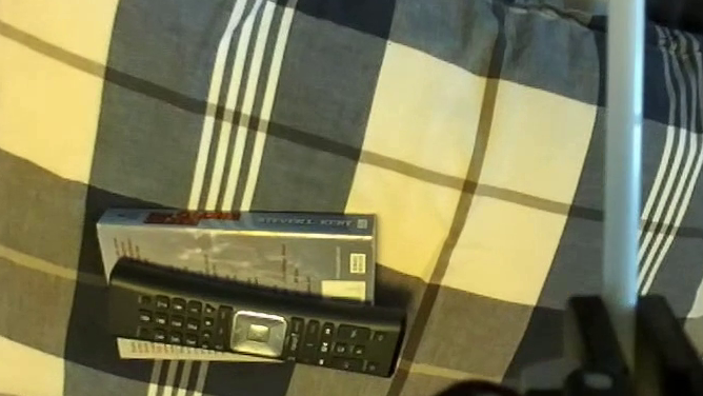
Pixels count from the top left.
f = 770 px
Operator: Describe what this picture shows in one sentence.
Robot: A black remote control lies across a book on plaid fabric in dark grey, cream and brown, with a pale pole and dark gripper parts at the right.
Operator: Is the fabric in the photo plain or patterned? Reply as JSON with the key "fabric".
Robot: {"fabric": "patterned"}
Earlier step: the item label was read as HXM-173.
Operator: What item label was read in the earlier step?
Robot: HXM-173
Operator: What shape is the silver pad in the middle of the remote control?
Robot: Roughly square
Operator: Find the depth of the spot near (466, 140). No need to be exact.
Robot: It's roughly 52 cm from the lens.
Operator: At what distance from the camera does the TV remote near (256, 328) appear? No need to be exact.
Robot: Roughly 51 cm from the viewpoint.
